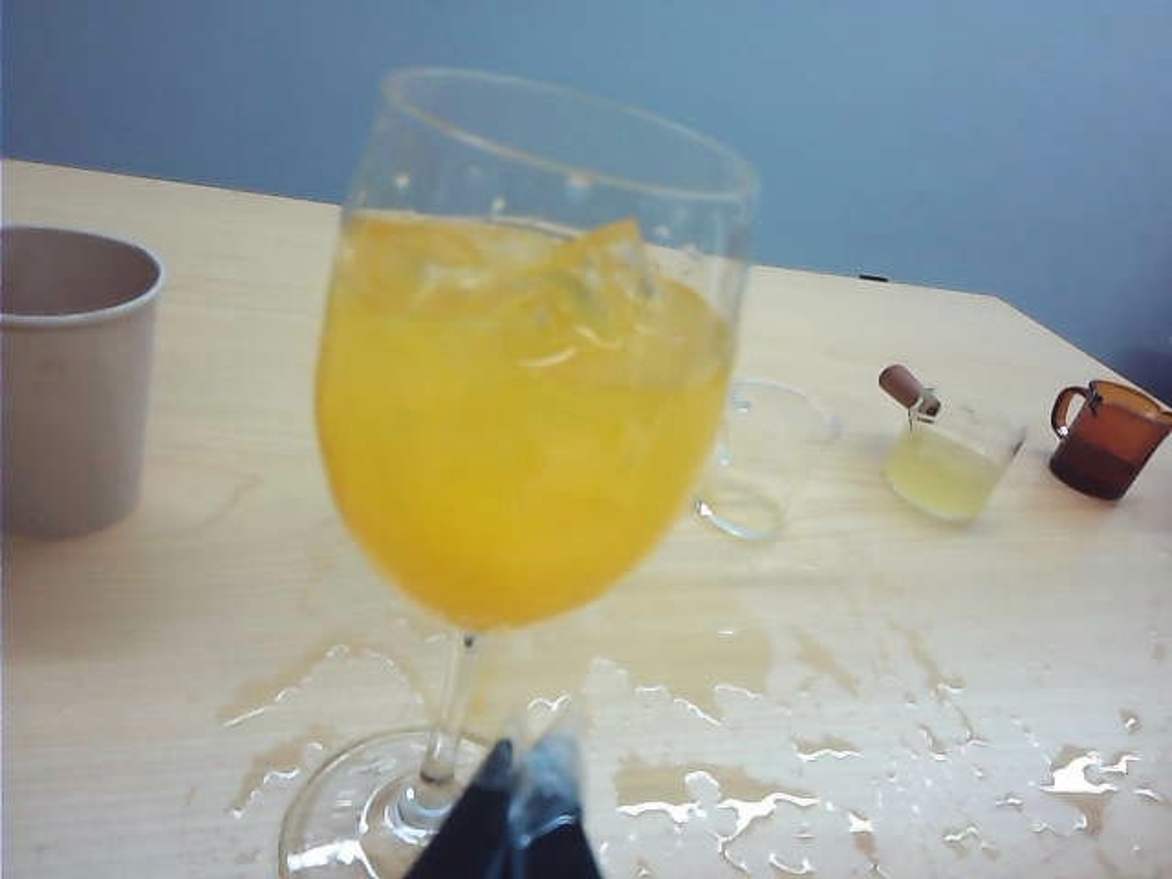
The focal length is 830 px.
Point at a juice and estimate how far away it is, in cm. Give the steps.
Pixel: (945, 477)
Endpoints: (923, 508), (957, 439)
Size in pixels = √((957 − 923)² + (508 − 439)²) = 77 px
Actual size ≈ 4.5 cm
Depth = focal length × actual size / size in pixels = 830 × 4.5 / 77 = 48.5 cm
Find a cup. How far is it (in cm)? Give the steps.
Pixel: (79, 288)
Endpoints: (82, 233), (82, 533)
Size in pixels = 533 − 233 = 300 px
Actual size ≈ 11.0 cm
Depth = focal length × actual size / size in pixels = 830 × 11.0 / 300 = 30.4 cm
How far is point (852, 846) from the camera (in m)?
0.273
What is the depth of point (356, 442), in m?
0.143
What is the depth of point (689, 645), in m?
0.334
